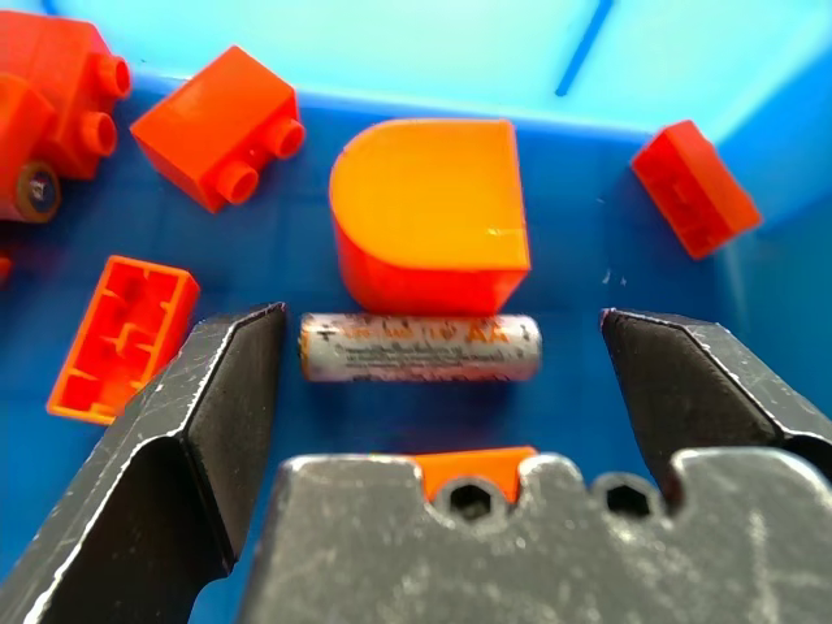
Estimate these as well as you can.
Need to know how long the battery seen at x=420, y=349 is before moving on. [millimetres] Roughly 50 millimetres at its longest.
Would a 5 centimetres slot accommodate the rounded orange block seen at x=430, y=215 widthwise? Yes.
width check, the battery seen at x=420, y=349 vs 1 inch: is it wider No.
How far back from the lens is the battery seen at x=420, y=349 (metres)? Close to 0.106 metres.
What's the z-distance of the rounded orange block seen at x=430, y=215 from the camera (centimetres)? It's roughly 9.5 centimetres from the lens.
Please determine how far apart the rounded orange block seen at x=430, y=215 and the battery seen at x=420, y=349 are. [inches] 1.1 inches
